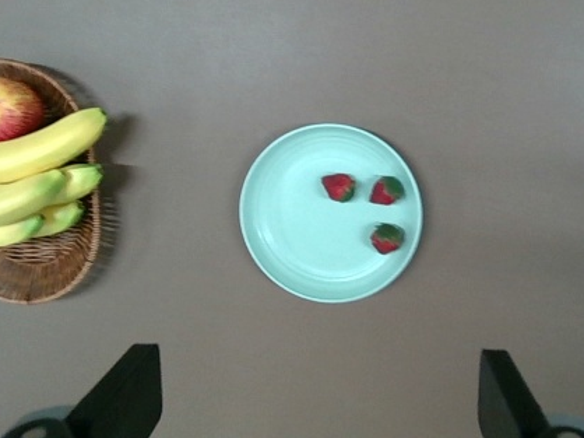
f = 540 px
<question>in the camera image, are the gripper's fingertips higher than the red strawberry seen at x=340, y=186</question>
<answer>no</answer>
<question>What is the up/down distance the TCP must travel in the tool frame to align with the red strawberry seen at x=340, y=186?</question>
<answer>up: 13 millimeters</answer>
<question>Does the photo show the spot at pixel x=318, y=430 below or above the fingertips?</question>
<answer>below</answer>
